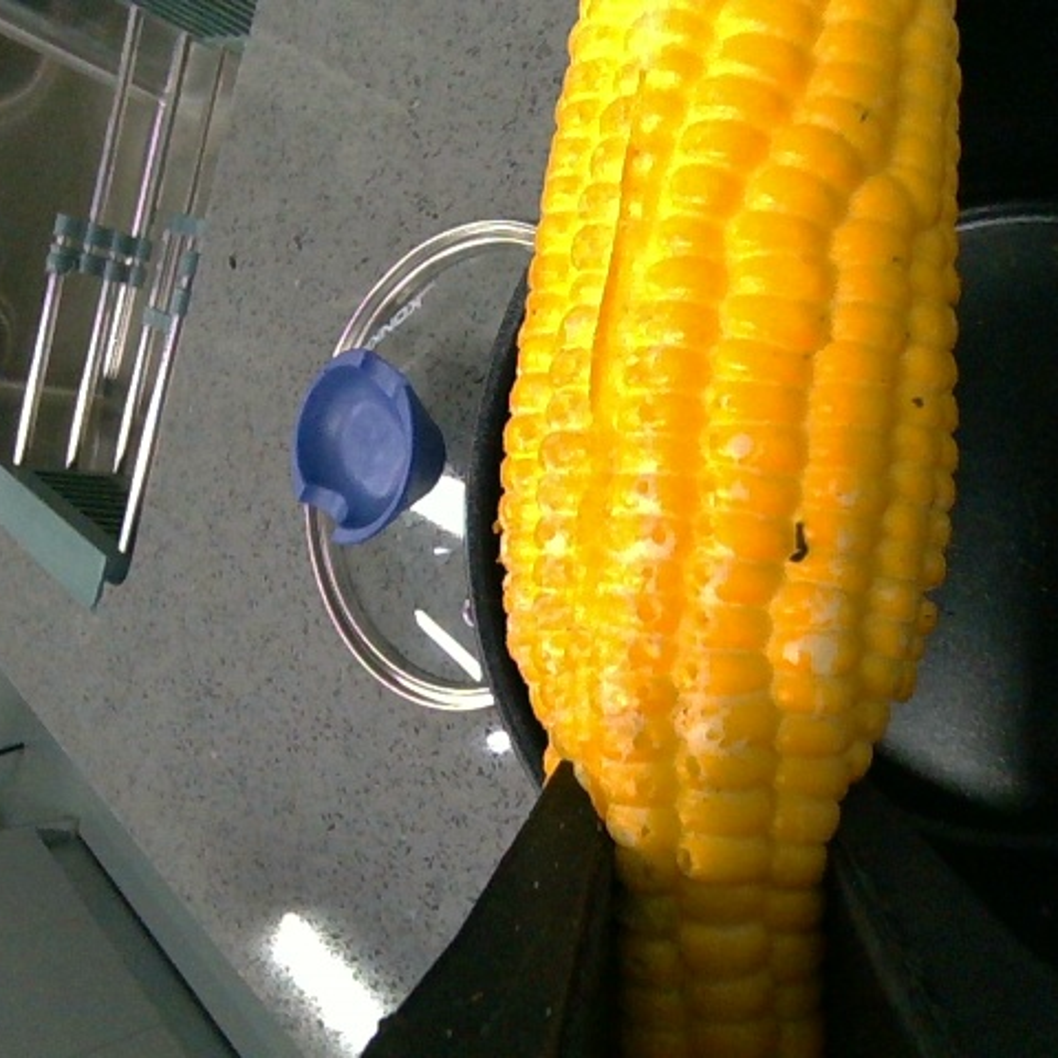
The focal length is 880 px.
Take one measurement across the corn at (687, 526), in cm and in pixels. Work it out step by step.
Actual size ≈ 4.5 cm
Opposite edges: (501, 524), (946, 530)
Size in the image = √((946 - 501)² + (530 - 524)²) = 445 px
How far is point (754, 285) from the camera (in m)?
0.076
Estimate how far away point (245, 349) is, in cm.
42.4
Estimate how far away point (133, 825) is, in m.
0.464
